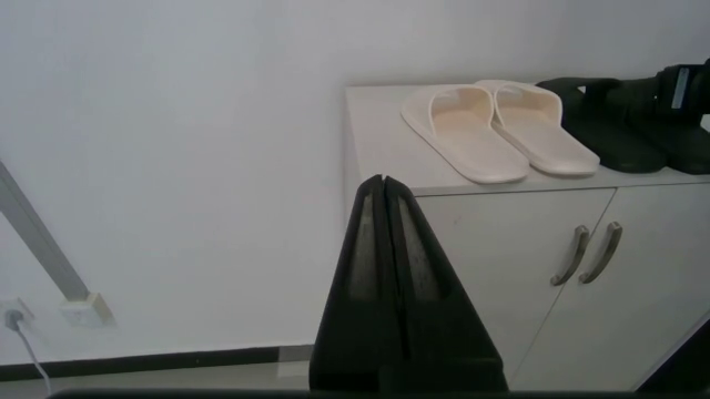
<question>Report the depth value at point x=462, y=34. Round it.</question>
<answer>~53 centimetres.</answer>
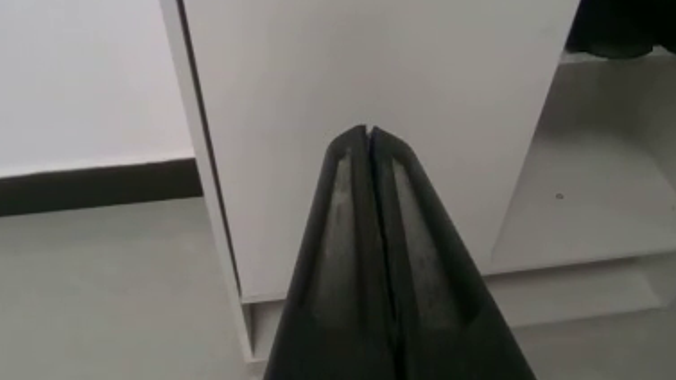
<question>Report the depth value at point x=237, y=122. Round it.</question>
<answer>~37 centimetres.</answer>
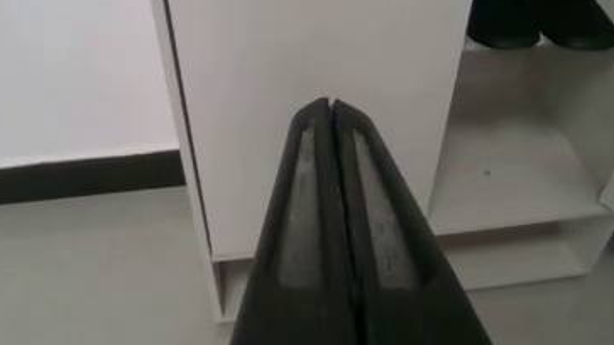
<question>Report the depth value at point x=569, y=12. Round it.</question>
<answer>~54 centimetres.</answer>
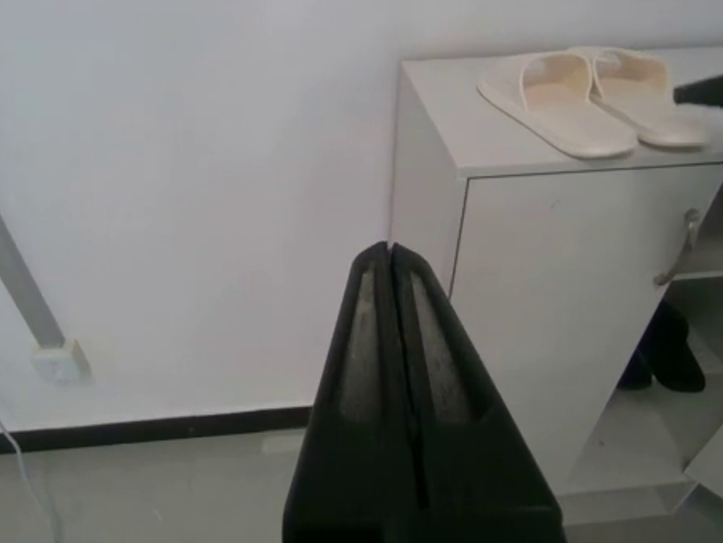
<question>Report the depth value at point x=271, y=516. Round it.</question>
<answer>~91 centimetres.</answer>
